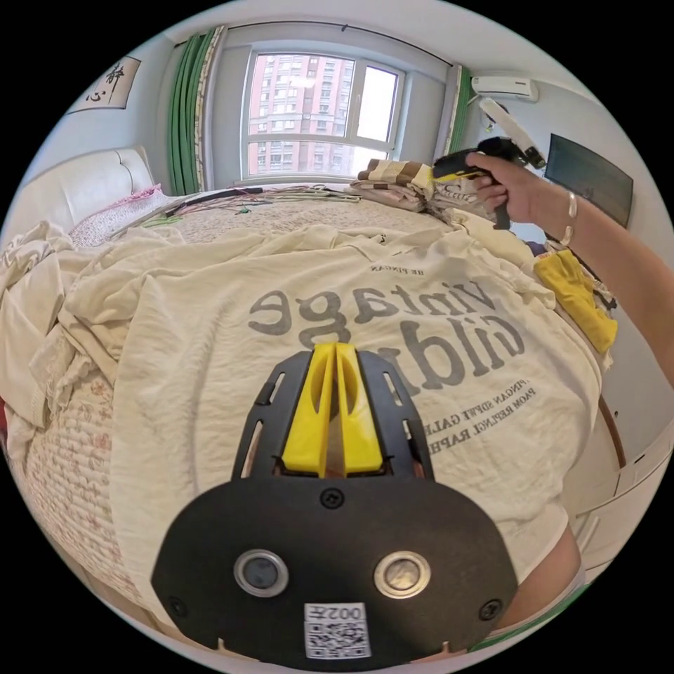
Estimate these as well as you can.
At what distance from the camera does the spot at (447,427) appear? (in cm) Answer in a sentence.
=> Measured from the camera, the spot at (447,427) is 13.1 centimeters away.
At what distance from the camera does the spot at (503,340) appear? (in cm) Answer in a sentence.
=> Measured from the camera, the spot at (503,340) is 21.2 centimeters away.
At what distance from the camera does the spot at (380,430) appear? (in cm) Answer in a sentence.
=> Measured from the camera, the spot at (380,430) is 7.1 centimeters away.
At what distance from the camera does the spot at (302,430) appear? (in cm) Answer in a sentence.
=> Measured from the camera, the spot at (302,430) is 7.1 centimeters away.
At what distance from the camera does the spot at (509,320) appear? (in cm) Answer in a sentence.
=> Measured from the camera, the spot at (509,320) is 24.6 centimeters away.
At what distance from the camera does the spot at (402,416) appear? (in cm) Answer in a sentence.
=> Measured from the camera, the spot at (402,416) is 7.6 centimeters away.
